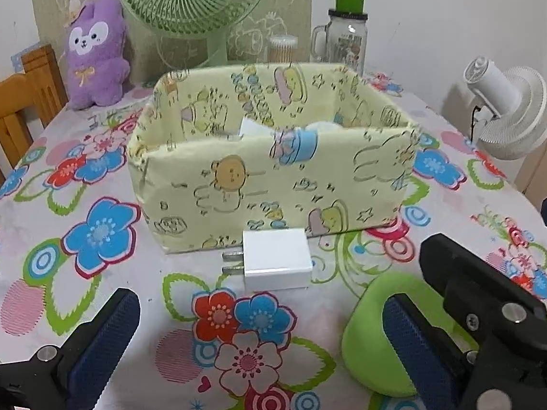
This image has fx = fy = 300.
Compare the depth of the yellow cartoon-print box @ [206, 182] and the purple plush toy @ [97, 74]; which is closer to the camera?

The yellow cartoon-print box is closest.

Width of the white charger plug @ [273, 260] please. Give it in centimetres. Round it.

My estimate is 4 cm.

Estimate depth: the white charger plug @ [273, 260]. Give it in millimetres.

194 mm from the camera.

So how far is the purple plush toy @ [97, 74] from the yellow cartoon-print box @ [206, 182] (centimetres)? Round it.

My estimate is 43 cm.

